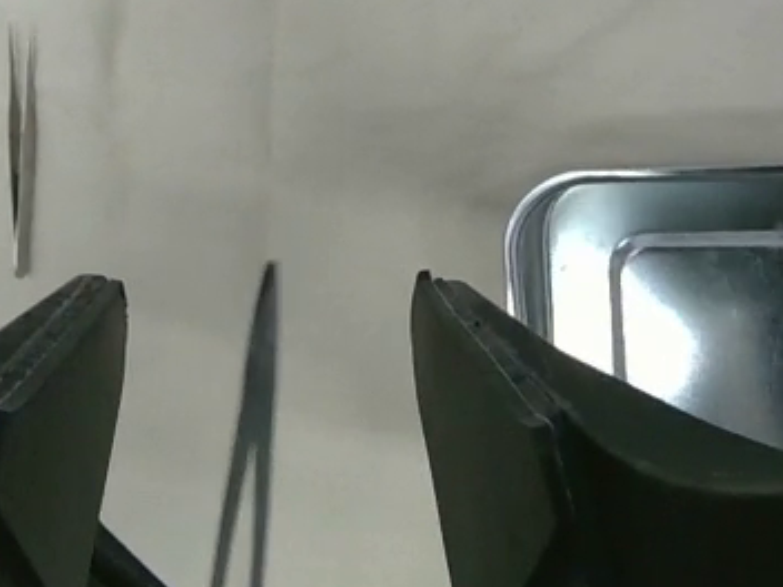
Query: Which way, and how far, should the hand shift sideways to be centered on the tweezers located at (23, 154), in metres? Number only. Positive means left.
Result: 0.124
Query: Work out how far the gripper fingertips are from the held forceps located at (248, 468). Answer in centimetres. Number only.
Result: 30.1
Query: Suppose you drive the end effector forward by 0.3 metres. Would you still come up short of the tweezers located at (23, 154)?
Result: No.
